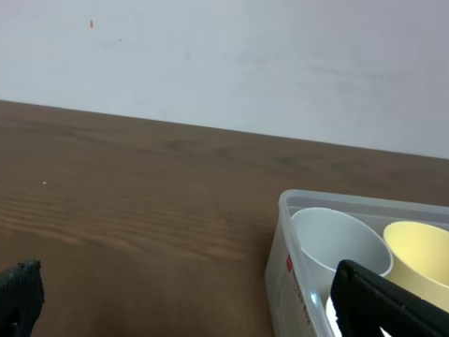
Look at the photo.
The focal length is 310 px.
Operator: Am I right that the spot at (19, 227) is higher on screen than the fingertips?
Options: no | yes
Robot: yes
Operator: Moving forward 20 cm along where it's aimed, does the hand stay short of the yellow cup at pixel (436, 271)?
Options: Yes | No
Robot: No
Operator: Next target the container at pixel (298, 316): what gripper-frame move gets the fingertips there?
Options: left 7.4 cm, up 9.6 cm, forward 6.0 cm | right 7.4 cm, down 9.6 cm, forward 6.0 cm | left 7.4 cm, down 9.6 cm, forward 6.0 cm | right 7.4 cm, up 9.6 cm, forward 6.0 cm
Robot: right 7.4 cm, down 9.6 cm, forward 6.0 cm
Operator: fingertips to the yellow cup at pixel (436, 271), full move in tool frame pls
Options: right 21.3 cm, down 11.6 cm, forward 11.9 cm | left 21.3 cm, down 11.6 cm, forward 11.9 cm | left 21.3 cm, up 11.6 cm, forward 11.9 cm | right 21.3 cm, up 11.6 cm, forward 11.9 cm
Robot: right 21.3 cm, down 11.6 cm, forward 11.9 cm
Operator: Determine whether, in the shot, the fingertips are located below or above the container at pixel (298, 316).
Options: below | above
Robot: above
